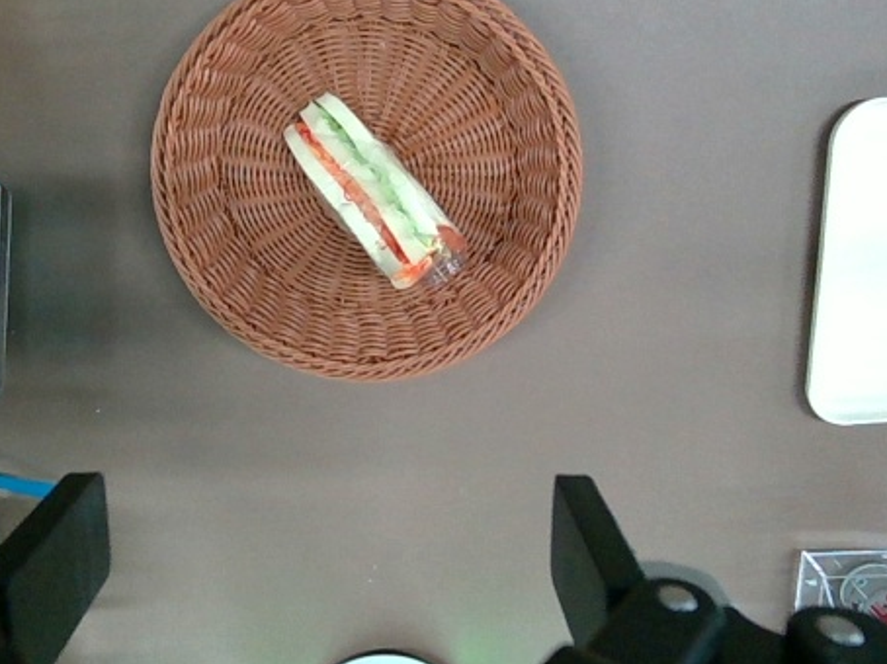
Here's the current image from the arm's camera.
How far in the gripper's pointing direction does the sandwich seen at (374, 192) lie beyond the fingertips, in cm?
33.1 cm.
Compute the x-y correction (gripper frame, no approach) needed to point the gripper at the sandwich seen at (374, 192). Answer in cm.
Right: 0.3 cm, then up: 3.1 cm.
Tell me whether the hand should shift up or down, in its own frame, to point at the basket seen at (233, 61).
Up.
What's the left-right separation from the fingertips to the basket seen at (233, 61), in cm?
Left: 9.4 cm.
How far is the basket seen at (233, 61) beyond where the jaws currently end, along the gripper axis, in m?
0.379 m.
